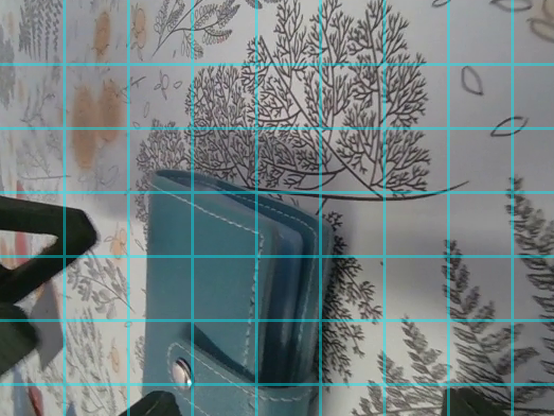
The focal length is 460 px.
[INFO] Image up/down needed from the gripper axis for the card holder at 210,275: up
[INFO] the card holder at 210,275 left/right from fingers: left: 0.03 m
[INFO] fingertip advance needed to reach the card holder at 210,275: 0.04 m
